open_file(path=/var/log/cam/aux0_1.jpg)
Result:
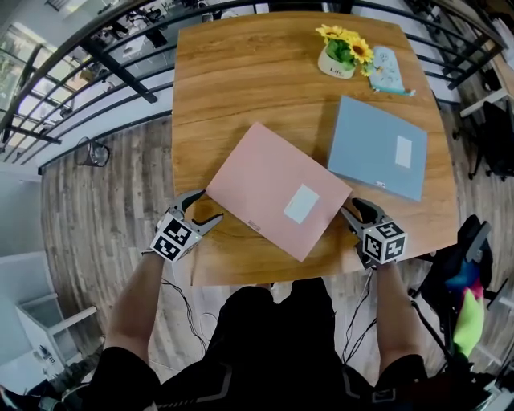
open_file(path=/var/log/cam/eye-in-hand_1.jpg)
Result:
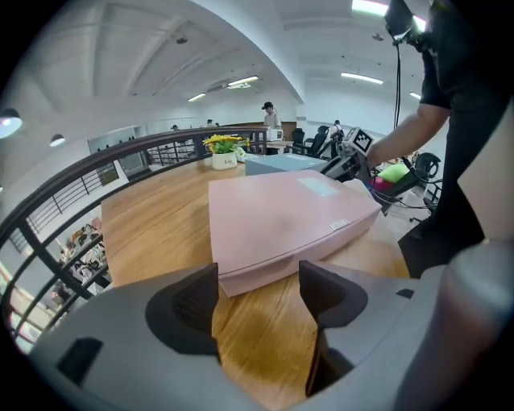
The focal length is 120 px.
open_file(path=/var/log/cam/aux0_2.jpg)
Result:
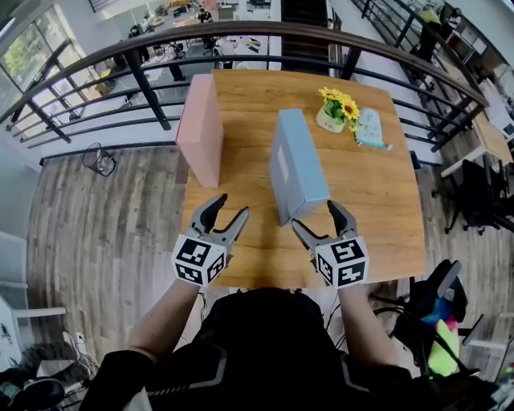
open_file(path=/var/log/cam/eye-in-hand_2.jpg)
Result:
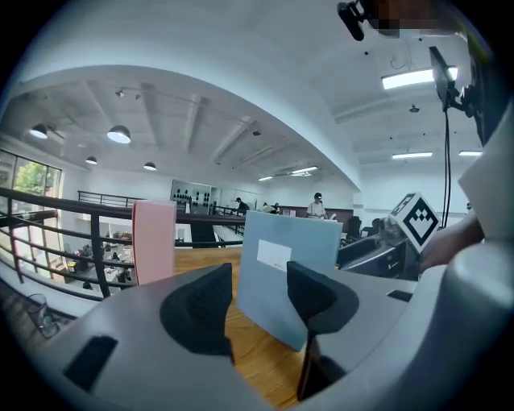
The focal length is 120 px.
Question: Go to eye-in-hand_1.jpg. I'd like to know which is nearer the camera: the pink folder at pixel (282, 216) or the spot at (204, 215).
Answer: That's the pink folder at pixel (282, 216).

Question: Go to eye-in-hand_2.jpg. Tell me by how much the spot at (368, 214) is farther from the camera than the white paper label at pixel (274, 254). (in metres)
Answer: That's about 3.347 m.

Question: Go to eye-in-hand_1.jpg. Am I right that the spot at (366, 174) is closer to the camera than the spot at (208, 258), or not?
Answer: no

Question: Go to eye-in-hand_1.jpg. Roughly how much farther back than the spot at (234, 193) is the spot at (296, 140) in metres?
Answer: Roughly 4.110 m.

